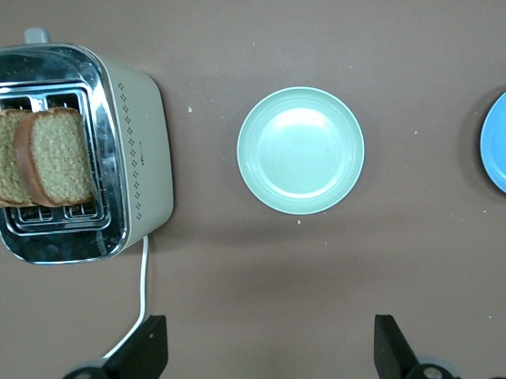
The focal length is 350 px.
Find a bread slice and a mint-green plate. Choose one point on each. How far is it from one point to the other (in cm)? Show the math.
Bread slice: pixel (49, 139), depth ≈ 36.5 cm
Mint-green plate: pixel (300, 148), depth ≈ 56.8 cm
Offset in the image plane ≈ 26.7 cm
Depth offset = 56.8 - 36.5 = 20.3 cm
Straight-line distance = sqrt(offset in the image plane^2 + depth offset^2) = sqrt(26.7^2 + 20.3^2) = 33.5 cm
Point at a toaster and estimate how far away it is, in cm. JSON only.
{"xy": [45, 75], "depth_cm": 37.9}
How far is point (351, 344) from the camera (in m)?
0.623
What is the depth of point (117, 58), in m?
0.553
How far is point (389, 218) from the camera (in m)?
0.591
